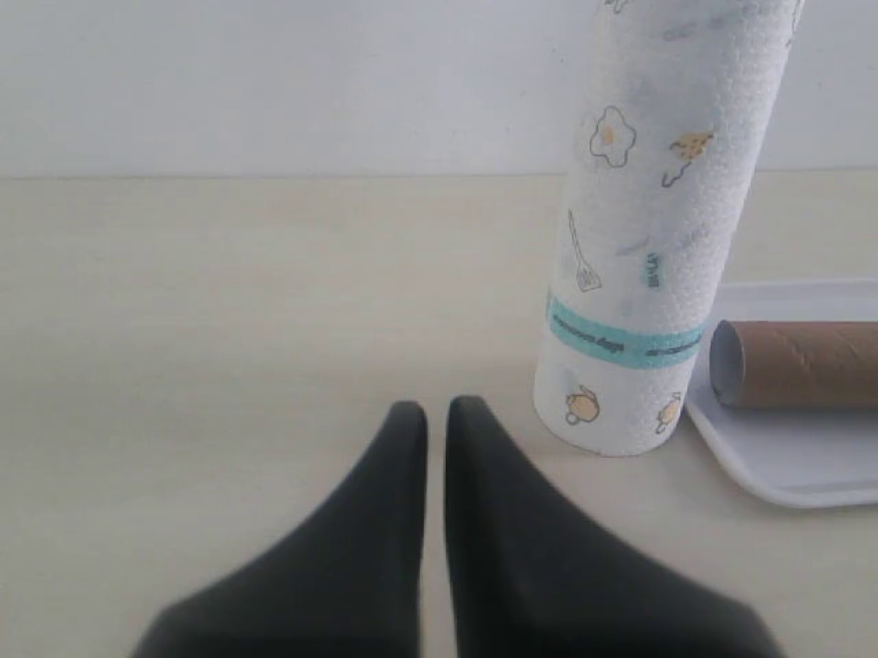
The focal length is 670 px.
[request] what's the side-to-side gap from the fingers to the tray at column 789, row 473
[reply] 7.1 in to the right
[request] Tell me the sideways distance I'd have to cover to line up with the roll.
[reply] 3.6 in to the right
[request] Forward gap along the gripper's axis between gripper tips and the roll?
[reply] 7.4 in
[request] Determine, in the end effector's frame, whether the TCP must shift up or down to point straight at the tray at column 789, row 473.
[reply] down
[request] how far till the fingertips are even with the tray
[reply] 7.8 in
